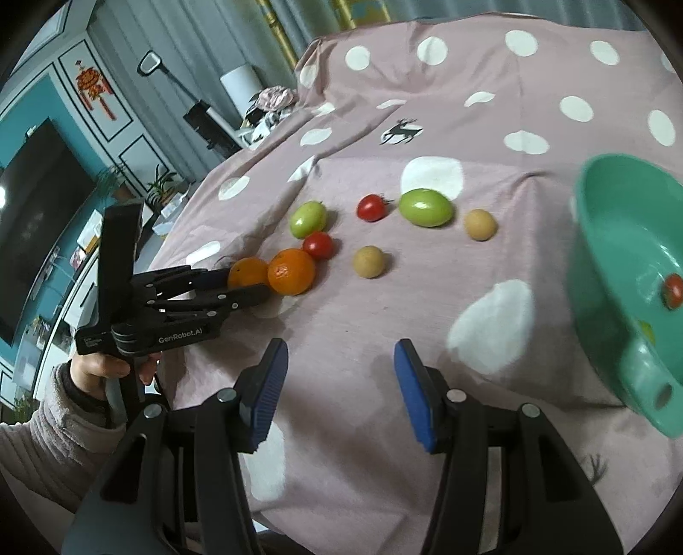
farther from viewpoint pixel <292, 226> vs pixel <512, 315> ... Pixel <292, 226>.
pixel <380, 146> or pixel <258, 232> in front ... Pixel <258, 232>.
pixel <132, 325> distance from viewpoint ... 133 mm.
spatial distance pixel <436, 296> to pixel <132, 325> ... 222 mm.
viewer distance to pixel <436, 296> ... 192 mm.
